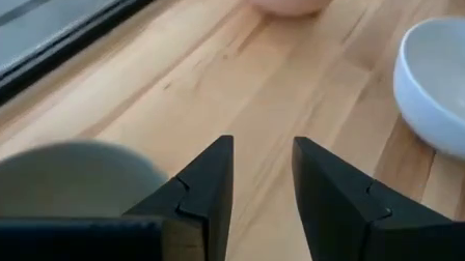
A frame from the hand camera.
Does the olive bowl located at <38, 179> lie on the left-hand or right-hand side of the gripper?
left
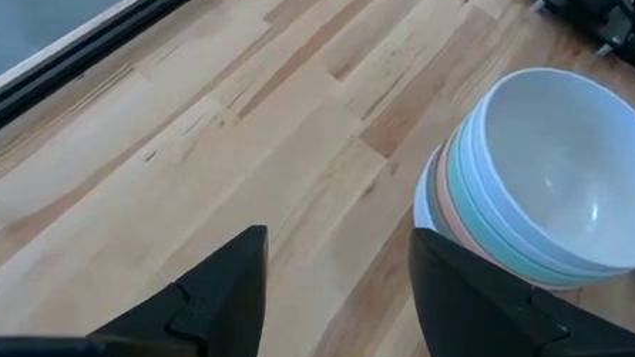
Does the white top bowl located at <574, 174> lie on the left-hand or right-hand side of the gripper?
right
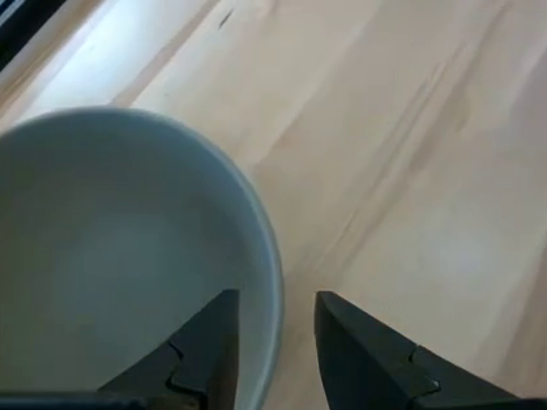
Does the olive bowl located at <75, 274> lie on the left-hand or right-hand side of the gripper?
left
